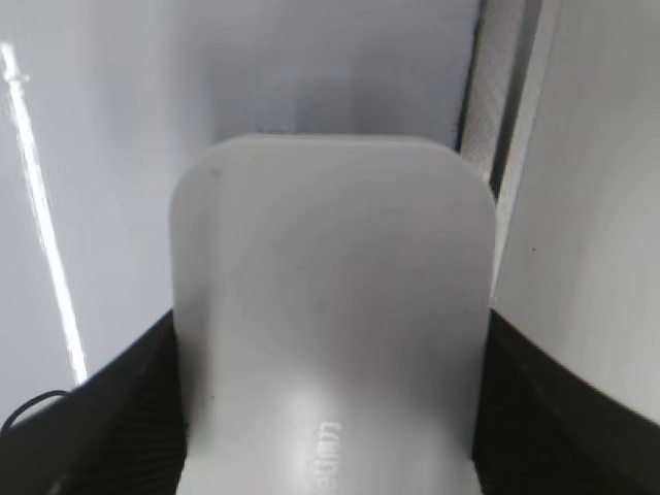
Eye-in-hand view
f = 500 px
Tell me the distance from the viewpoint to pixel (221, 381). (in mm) 107 mm.
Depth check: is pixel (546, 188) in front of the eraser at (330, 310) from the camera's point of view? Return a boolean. False
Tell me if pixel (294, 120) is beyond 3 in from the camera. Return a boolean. True
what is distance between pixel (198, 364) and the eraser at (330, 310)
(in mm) 30 mm.
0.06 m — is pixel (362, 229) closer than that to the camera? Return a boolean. False
